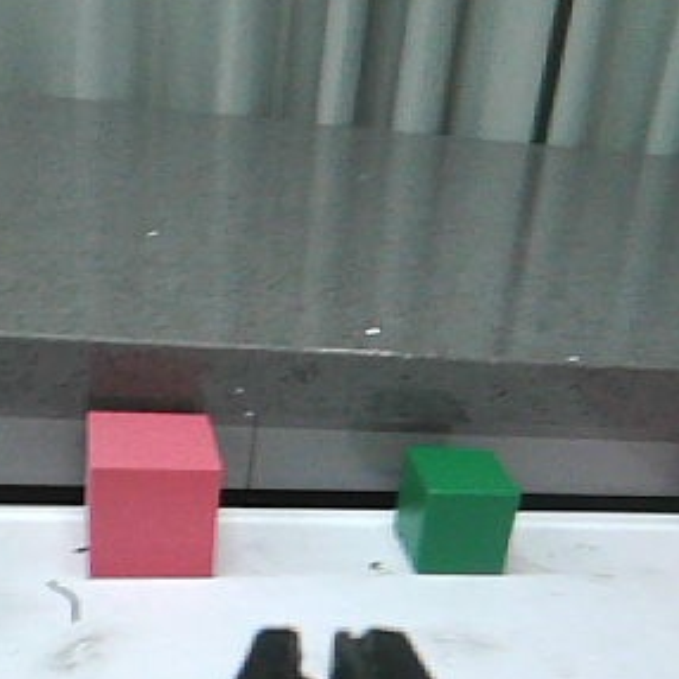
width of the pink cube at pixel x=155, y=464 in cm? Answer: 6.0 centimetres
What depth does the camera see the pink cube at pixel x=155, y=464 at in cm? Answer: 53.4 centimetres
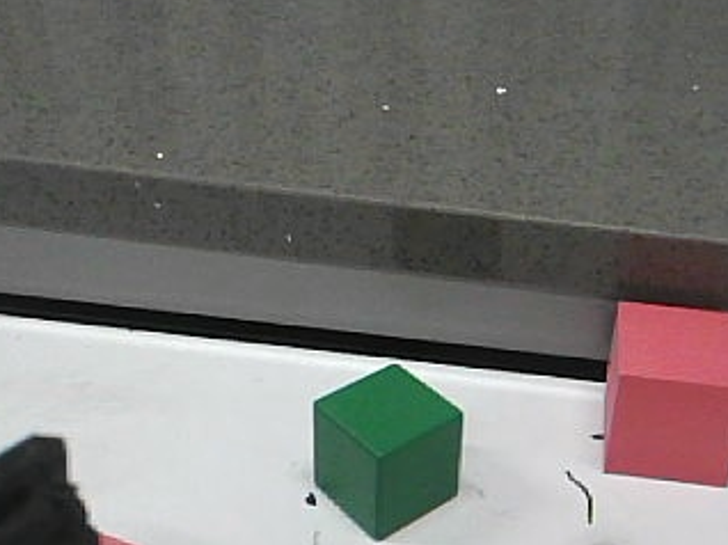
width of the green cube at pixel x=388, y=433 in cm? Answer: 7.2 centimetres
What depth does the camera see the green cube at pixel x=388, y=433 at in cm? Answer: 47.8 centimetres
